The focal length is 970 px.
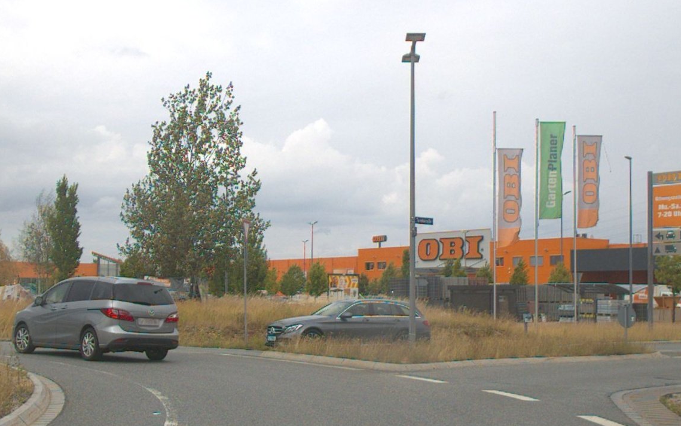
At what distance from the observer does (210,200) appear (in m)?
47.3

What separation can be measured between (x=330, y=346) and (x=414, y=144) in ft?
16.2

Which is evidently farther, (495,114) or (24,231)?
(24,231)

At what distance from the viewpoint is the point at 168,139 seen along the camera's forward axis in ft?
146

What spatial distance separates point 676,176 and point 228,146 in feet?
67.7

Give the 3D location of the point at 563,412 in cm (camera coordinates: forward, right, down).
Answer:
(1208, 277, 237)

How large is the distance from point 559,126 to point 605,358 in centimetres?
2282

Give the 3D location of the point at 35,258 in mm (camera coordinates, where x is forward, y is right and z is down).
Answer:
(56076, -17984, 2503)

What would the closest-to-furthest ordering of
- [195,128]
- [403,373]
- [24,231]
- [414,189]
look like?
1. [403,373]
2. [414,189]
3. [195,128]
4. [24,231]

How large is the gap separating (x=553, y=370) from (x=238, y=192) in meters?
26.7

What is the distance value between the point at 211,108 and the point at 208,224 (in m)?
6.43

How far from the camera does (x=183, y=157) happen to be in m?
44.2

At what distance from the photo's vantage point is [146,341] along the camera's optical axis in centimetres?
1799

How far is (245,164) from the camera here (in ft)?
149

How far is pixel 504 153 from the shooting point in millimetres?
44650

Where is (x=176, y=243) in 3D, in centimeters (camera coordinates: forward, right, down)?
(4373, -746, 134)

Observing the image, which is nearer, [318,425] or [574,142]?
[318,425]

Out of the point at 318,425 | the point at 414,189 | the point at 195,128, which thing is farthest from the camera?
the point at 195,128

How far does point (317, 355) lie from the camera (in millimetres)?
21288

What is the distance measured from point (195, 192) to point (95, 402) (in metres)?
33.1

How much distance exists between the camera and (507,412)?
465 inches

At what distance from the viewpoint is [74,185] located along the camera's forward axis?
165 ft

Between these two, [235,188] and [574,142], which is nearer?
[235,188]
